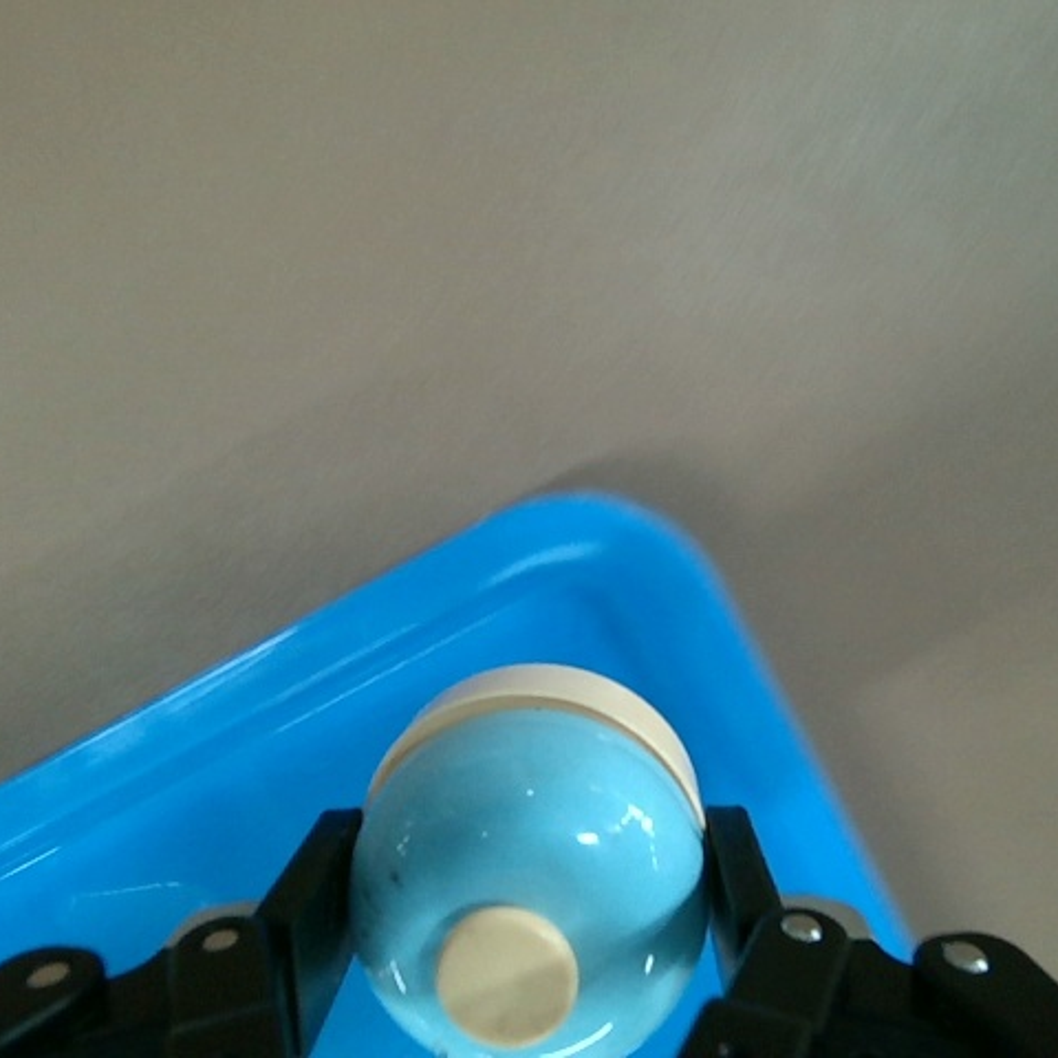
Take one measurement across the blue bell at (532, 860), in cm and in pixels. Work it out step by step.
Real size ≈ 5.3 cm
Opposite edges: (353, 860), (704, 860)
Apparent size = 704 − 353 = 351 px
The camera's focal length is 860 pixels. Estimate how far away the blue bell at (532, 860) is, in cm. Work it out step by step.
Distance = focal length × real size / apparent size = 860 × 5.3 / 351 = 13.0 cm
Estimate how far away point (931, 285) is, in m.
0.210
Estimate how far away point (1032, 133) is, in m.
0.204
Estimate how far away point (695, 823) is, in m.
0.136
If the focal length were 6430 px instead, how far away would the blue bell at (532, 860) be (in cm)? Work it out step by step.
Distance = focal length × real size / apparent size = 6430 × 5.3 / 351 = 97.1 cm
